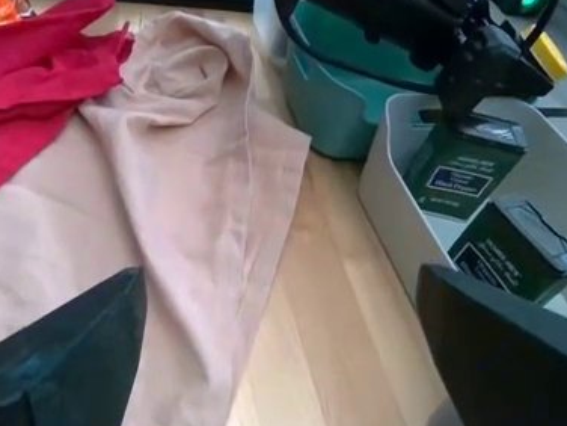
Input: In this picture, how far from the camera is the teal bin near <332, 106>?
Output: around 38.1 cm
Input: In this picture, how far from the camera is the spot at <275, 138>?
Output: around 39.0 cm
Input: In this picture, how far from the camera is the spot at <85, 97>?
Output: around 37.7 cm
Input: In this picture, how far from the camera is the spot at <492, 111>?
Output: around 41.0 cm
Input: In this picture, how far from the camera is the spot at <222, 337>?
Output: around 29.2 cm
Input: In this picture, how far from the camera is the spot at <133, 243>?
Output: around 31.5 cm
